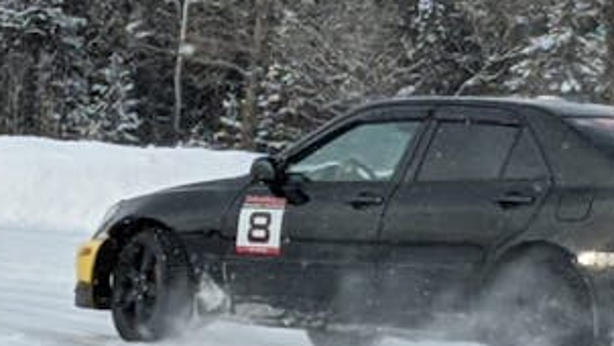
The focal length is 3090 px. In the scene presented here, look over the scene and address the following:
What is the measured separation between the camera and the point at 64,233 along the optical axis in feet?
120

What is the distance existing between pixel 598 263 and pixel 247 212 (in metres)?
3.60

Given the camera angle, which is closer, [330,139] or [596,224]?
[596,224]

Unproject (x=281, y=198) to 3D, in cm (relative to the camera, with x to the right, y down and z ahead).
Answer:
(-14, 14, 1740)

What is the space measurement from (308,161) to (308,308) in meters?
1.13

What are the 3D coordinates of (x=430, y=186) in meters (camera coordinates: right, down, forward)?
(0.64, 0.07, 16.13)

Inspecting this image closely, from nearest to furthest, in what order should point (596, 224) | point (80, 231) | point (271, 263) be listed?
1. point (596, 224)
2. point (271, 263)
3. point (80, 231)

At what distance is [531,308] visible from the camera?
49.2ft

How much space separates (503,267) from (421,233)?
82 centimetres

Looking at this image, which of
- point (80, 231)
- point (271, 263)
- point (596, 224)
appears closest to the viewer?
point (596, 224)

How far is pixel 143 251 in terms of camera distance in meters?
18.7

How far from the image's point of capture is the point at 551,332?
585 inches

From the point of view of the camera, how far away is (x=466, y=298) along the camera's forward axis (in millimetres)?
15402

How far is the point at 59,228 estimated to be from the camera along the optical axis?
38.5 meters

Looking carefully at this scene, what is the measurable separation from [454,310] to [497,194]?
0.62m

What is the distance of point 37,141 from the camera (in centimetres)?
4501

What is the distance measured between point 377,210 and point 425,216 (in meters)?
0.53

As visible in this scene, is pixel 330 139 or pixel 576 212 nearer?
pixel 576 212

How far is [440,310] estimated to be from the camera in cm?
1562

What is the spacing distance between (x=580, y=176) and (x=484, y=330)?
0.93 meters

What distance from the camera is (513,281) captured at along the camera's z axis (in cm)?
1507

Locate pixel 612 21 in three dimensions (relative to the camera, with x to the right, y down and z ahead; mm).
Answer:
(6869, -3402, 69221)

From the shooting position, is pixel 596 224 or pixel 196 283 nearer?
pixel 596 224
